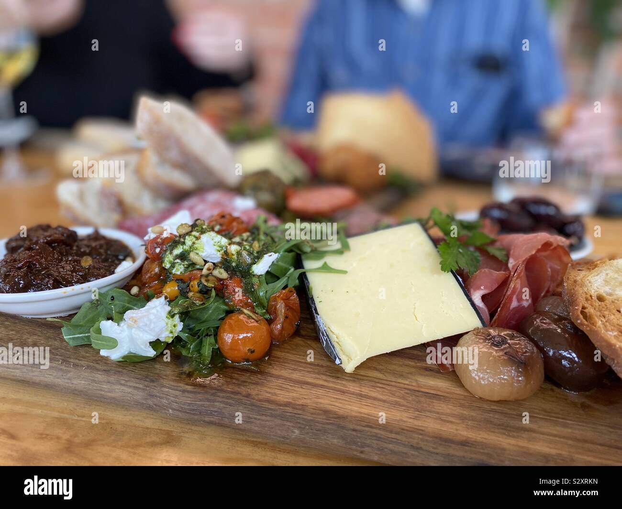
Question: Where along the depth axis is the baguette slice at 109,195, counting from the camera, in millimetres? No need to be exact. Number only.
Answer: 515

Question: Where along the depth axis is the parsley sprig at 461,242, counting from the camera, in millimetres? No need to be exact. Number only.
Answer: 448

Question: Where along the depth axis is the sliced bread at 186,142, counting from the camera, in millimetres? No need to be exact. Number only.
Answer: 497

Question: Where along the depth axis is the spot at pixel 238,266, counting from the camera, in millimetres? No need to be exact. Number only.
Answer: 412

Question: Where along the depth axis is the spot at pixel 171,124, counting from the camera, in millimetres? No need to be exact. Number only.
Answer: 485

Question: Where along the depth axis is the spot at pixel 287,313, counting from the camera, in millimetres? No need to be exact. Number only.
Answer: 407

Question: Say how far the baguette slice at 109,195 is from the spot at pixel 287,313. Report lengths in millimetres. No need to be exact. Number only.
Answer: 186

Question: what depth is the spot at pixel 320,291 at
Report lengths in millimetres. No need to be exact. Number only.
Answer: 415

